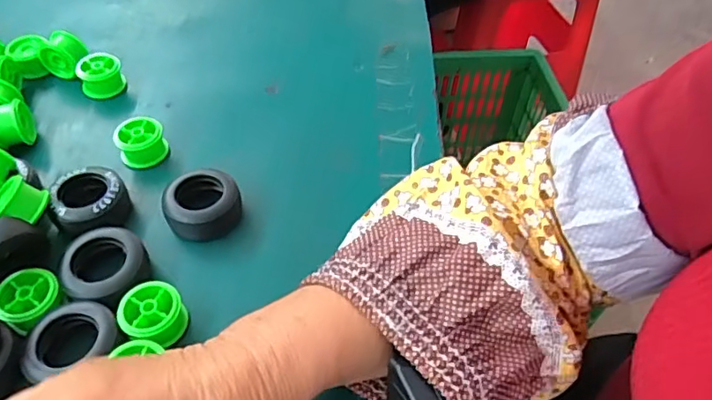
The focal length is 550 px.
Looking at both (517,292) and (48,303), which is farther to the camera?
(48,303)

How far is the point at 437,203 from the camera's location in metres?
0.301

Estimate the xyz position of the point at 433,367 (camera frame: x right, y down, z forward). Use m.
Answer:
(0.034, 0.074, 0.244)

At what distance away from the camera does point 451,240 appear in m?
0.274

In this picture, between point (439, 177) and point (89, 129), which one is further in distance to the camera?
point (89, 129)

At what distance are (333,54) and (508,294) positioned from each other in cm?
31.8

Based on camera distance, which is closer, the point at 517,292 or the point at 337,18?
the point at 517,292

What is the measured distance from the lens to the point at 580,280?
0.963 feet

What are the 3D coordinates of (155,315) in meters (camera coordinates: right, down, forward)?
(-0.111, 0.064, 0.306)

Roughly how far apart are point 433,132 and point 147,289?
0.239 m

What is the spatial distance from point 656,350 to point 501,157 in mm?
134

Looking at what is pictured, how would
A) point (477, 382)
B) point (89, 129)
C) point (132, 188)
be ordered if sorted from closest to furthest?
point (477, 382), point (132, 188), point (89, 129)

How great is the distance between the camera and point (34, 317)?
304mm

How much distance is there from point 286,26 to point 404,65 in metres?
0.137

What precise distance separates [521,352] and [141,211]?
0.270 metres

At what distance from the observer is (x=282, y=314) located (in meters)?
0.254

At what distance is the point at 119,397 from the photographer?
205 millimetres

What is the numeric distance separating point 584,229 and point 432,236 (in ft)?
0.245

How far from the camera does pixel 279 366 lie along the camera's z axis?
0.770 feet

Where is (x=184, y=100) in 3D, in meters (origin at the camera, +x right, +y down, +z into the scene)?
(-0.140, -0.081, 0.453)

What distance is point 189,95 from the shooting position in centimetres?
45.8

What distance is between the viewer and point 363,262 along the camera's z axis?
0.276 m

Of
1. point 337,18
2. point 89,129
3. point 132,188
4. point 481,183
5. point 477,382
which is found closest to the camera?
point 477,382
